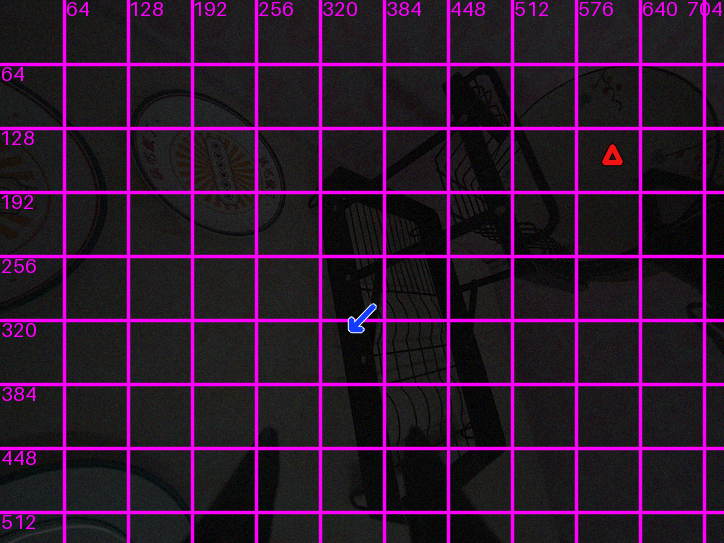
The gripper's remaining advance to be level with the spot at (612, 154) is 296 millimetres.
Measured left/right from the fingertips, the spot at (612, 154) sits 314 millimetres right.
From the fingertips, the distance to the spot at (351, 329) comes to 273 millimetres.
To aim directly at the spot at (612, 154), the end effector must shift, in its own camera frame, up.
